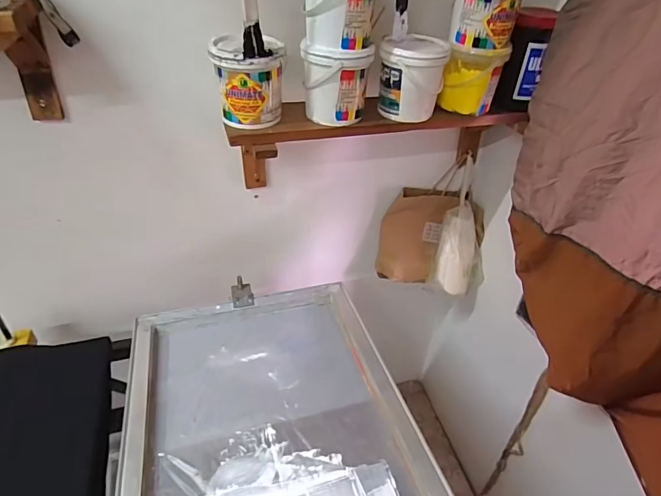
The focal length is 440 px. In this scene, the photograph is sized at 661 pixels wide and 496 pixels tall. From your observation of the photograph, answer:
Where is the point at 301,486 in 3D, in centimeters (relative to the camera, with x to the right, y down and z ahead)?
(-4.3, 35.6, 65.5)

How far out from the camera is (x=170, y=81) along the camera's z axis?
0.857 m

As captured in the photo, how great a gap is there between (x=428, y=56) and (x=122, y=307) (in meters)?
0.915

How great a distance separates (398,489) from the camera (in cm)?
65.9

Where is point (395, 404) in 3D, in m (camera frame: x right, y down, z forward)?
(0.113, 0.270, 0.760)

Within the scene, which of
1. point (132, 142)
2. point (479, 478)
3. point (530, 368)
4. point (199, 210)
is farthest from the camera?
point (479, 478)

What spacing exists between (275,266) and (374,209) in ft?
0.992

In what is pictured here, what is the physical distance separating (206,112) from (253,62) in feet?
0.851

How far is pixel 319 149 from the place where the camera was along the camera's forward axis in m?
1.036

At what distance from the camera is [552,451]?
1.034m

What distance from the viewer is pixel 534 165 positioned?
0.673 metres

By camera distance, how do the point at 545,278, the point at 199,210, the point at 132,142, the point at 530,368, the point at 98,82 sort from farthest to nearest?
the point at 530,368
the point at 199,210
the point at 132,142
the point at 98,82
the point at 545,278

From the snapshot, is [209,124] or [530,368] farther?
[530,368]

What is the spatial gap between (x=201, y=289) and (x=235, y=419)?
1.434 ft

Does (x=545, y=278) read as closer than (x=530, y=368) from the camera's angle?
Yes

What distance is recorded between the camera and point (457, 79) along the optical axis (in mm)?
810

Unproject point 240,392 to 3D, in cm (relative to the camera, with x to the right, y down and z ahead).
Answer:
(-16.5, 26.5, 80.8)

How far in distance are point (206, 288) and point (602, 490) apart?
0.985 m

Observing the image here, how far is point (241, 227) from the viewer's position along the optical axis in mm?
1073

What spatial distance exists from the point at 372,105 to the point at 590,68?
14.64 inches

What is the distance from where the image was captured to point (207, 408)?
0.777 meters

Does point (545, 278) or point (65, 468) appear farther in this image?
point (65, 468)

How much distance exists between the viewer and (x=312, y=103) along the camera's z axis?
0.780m
